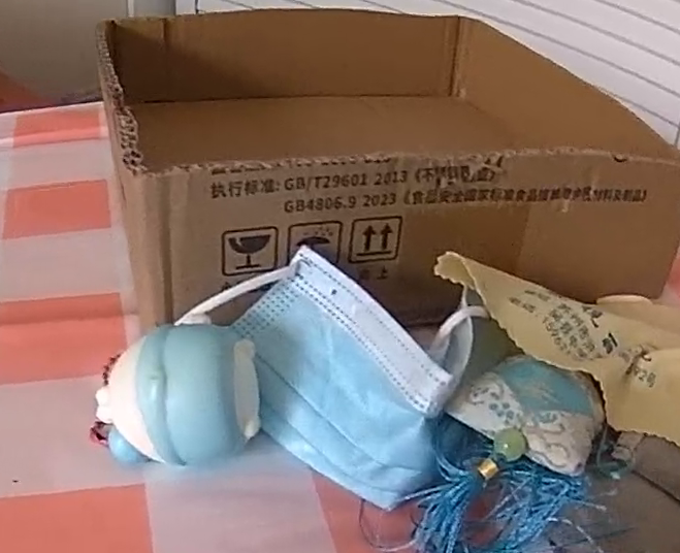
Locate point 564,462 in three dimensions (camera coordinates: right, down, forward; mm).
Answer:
(68, 51, 218)

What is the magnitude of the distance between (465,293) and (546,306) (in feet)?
0.10

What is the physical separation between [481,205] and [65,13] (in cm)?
86.7

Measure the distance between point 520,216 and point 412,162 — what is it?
5.7cm

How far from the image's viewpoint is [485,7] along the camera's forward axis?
0.69 meters

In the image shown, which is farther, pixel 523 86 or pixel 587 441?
pixel 523 86

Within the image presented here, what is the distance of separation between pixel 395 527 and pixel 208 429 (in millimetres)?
67

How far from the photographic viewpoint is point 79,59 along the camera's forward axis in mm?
1028

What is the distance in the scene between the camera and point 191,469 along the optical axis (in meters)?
0.24

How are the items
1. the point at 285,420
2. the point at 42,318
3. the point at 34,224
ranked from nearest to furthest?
the point at 285,420 < the point at 42,318 < the point at 34,224

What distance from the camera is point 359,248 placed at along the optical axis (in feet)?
0.95

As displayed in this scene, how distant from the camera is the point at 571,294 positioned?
33.9 cm

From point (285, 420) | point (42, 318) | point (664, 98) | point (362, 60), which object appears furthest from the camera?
point (664, 98)

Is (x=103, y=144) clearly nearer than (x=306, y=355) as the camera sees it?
No

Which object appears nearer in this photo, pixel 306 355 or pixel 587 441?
pixel 587 441

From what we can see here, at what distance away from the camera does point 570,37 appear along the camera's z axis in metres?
0.63

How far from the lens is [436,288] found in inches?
12.27

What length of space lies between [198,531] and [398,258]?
0.13 m

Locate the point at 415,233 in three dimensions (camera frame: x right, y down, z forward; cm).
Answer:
(2.9, -1.7, 29.3)

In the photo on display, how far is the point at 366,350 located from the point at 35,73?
91.0cm

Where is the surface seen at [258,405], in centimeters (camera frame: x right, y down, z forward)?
(-2.6, 4.1, 24.0)

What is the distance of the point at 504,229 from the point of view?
1.002ft

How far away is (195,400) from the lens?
0.22 m
